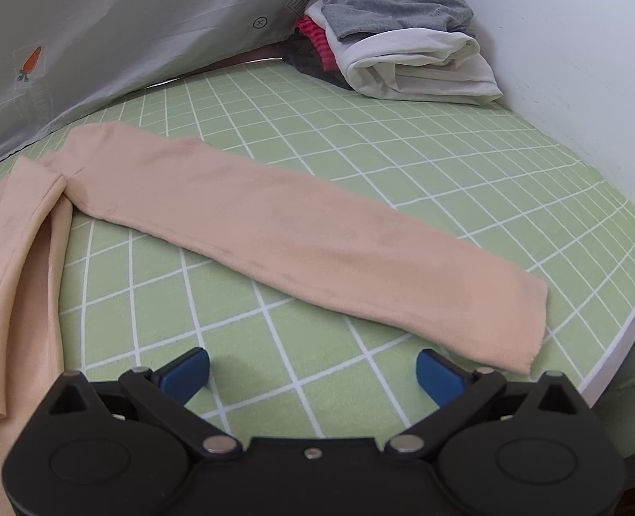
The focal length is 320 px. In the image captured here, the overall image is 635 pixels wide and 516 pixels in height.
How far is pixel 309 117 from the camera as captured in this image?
13.37 inches

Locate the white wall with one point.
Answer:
(587, 61)

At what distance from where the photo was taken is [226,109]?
1.196 feet

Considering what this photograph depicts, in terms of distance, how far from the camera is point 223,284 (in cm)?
18.1

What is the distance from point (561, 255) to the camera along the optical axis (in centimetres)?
20.4

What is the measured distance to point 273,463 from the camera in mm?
49

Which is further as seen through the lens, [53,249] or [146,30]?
[146,30]

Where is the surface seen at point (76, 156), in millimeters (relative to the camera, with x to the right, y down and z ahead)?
(-292, -128, 293)

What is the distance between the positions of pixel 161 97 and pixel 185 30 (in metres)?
0.129

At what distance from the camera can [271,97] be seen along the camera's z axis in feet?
1.289

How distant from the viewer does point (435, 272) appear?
0.610 feet

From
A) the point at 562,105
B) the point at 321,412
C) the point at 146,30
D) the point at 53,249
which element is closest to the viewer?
the point at 321,412

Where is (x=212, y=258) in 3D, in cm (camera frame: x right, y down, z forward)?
(-6.4, 0.0, 18.8)

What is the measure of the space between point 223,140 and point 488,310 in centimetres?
28.5

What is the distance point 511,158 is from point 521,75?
0.725 ft

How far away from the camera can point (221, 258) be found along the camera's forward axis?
0.610 ft

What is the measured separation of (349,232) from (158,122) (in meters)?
0.315

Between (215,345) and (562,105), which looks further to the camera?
(562,105)
